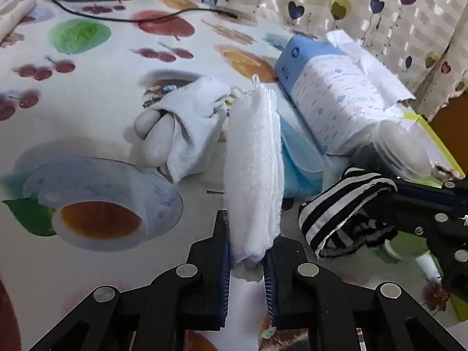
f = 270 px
The white towel near (x=254, y=182) sits 0.11m from the camera.
